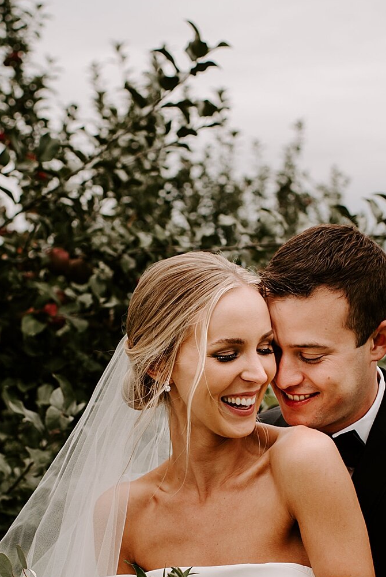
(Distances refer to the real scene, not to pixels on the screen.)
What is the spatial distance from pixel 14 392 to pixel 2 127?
1.59m

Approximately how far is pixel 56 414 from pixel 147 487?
1.64 ft

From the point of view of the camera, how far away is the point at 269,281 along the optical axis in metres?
2.39

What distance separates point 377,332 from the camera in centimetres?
245

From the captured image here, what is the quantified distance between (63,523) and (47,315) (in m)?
0.89

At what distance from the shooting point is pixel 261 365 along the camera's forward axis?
2225mm

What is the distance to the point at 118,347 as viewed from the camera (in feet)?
8.77

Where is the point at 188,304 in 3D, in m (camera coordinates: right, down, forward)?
(-0.01, 0.04, 2.26)

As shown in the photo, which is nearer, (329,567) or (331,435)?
(329,567)

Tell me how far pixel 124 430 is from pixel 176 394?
212mm

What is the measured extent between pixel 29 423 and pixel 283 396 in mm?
943

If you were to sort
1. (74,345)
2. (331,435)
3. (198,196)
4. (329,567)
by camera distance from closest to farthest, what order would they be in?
(329,567) → (331,435) → (74,345) → (198,196)

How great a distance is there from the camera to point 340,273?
7.67 ft

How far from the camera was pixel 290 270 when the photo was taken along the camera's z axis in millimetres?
2374

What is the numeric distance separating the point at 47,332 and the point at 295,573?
1.42 meters

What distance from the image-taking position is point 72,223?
11.1 feet

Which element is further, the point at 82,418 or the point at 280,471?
the point at 82,418

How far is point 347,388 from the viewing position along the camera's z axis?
236cm

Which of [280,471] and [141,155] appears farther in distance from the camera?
[141,155]

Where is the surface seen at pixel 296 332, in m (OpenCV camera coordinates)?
(0.26, 0.11, 2.32)

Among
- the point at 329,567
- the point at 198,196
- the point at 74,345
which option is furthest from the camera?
the point at 198,196

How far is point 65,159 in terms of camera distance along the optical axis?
340cm

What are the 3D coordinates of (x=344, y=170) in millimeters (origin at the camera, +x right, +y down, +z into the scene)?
(1084, -832, 6771)
